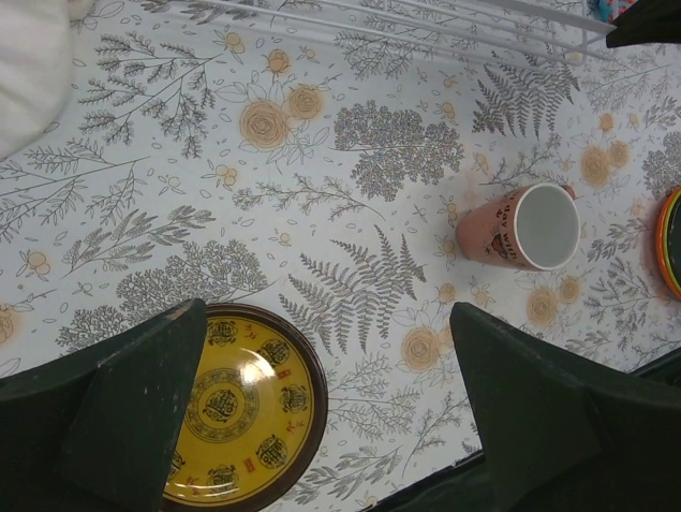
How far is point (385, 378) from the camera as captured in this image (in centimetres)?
37.0

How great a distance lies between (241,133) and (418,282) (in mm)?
200

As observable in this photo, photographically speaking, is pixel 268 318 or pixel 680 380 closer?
pixel 268 318

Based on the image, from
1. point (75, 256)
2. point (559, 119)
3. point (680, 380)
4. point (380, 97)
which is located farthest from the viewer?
point (680, 380)

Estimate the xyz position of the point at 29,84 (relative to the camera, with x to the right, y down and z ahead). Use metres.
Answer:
(-0.200, -0.110, 0.264)

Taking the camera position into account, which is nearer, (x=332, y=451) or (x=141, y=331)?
(x=141, y=331)

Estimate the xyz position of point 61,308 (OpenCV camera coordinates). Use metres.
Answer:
(-0.194, 0.037, 0.286)

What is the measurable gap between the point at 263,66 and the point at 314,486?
34.8 centimetres

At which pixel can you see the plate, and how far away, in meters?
(238, 412), 0.314 meters

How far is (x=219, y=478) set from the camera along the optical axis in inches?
12.00

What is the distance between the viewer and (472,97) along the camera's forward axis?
41.4 centimetres

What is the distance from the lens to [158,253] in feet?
1.014

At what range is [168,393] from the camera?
4.56 inches

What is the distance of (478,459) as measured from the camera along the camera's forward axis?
40.1 cm

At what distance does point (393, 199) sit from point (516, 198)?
4.10 inches

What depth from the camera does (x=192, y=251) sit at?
1.042 ft

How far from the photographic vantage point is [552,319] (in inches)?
17.31

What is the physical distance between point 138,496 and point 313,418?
0.239m
